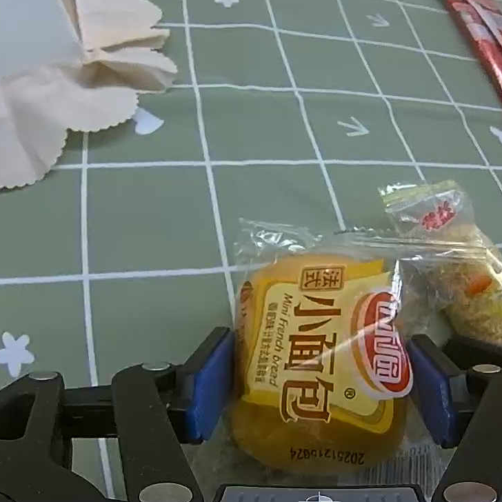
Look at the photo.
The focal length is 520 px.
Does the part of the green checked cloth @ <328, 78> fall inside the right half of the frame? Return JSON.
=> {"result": "yes"}
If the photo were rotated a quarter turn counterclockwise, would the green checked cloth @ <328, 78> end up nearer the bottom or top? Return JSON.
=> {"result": "top"}
